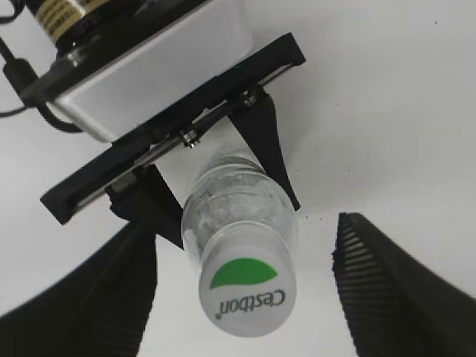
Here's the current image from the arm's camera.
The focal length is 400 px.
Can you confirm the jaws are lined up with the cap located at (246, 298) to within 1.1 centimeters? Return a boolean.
false

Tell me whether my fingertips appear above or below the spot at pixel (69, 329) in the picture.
above

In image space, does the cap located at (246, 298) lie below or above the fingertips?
below

